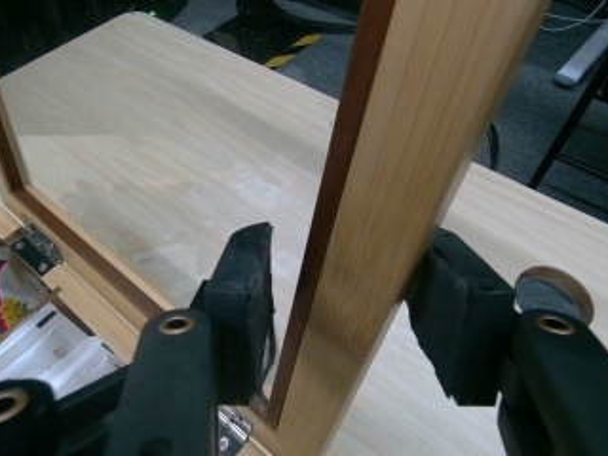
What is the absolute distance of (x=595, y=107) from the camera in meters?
1.298

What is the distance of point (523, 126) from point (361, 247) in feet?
4.608

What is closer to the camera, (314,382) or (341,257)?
(341,257)

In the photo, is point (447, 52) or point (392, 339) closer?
point (447, 52)

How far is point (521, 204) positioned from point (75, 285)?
31.3 cm

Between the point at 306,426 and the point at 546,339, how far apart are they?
0.312 feet

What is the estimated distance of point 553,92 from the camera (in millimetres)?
1352

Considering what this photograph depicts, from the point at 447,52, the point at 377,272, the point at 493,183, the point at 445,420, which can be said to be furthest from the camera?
the point at 493,183

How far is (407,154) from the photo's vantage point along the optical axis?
0.209ft

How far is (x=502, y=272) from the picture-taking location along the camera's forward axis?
289 mm

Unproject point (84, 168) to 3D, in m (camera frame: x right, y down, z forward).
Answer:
(-0.154, -0.042, 0.288)

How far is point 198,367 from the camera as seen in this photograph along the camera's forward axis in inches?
2.34

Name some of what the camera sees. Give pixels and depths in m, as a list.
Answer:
- lid (415, 162): 0.064 m

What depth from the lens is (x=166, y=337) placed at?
66 mm

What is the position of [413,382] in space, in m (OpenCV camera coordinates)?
(0.066, 0.093, 0.249)

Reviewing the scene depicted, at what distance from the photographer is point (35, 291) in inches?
9.32

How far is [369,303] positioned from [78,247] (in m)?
0.175

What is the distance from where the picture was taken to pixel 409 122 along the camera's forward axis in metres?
0.061
